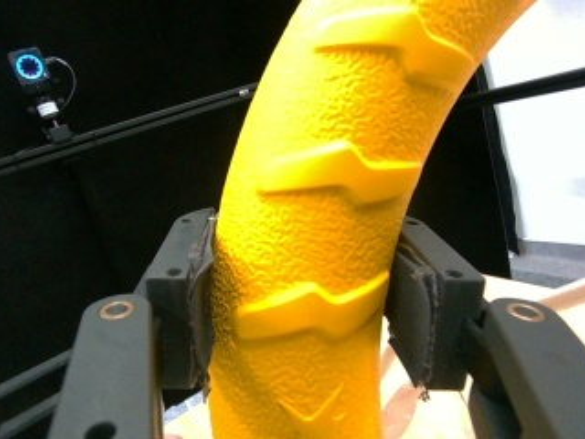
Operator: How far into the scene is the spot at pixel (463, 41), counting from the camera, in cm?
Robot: about 7.4 centimeters
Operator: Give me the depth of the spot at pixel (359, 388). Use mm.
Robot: about 86 millimeters
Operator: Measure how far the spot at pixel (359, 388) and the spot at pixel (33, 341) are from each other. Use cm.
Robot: about 120.9 centimeters
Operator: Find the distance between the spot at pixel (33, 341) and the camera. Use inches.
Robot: about 40.0 inches
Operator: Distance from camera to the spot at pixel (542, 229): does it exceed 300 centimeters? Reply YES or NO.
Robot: NO
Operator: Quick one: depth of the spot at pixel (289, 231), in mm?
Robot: about 77 millimeters
